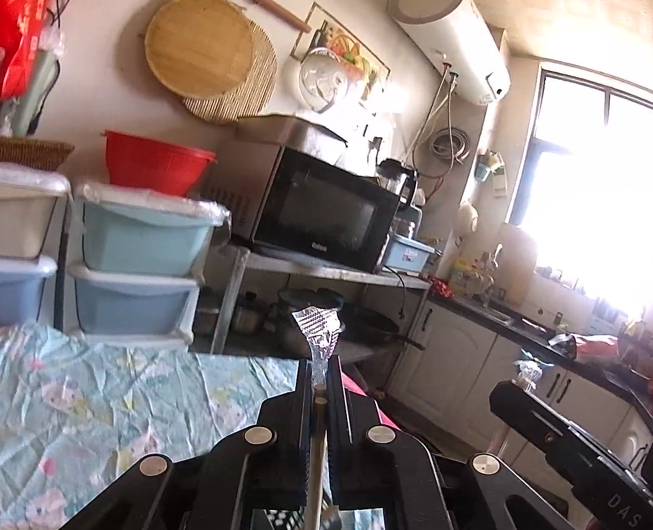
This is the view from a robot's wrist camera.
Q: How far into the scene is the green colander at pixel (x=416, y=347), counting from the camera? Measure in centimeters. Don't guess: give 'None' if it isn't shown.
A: None
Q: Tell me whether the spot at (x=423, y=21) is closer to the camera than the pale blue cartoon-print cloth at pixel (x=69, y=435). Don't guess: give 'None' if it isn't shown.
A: no
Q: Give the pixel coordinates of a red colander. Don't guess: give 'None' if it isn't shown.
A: (x=156, y=164)
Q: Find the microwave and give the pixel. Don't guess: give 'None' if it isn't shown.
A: (x=323, y=212)
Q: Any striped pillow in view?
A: no
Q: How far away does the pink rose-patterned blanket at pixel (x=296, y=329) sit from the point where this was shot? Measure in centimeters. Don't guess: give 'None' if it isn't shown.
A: None
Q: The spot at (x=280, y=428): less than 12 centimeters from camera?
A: yes
